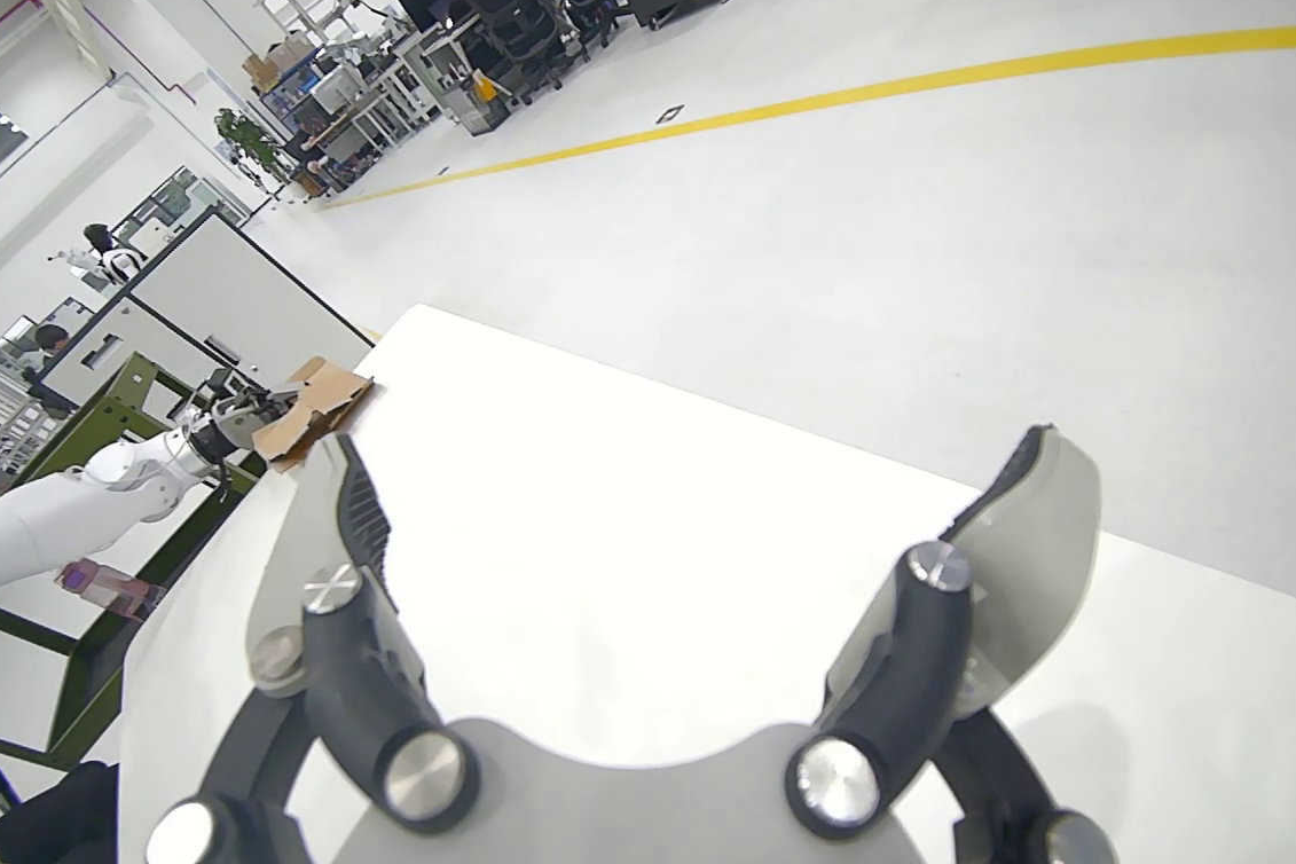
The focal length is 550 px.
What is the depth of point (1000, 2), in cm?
166.4
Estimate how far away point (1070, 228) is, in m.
1.02
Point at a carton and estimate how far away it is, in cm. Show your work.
Pixel: (311, 408)
Endpoints: (260, 456), (346, 370)
Size in the image = sqrt((346 - 260)^2 + (456 - 370)^2) = 122 px
Real size ≈ 14.7 cm
Distance from the camera = focal length * real size / size in the image = 550 * 14.7 / 122 = 66.3 cm
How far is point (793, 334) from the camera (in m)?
1.24
